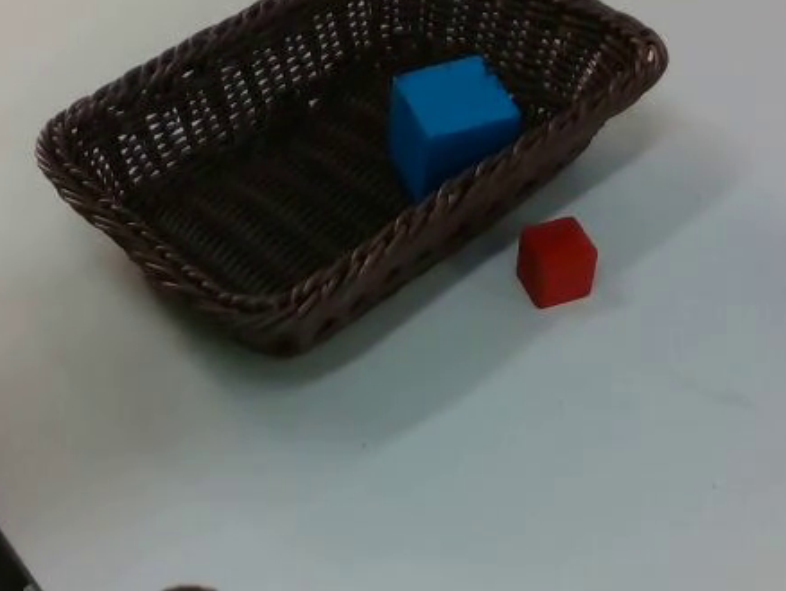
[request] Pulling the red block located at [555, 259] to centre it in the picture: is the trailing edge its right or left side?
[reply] right
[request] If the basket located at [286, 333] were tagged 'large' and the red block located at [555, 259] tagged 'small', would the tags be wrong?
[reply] no
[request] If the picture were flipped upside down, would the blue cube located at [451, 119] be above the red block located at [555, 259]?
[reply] no
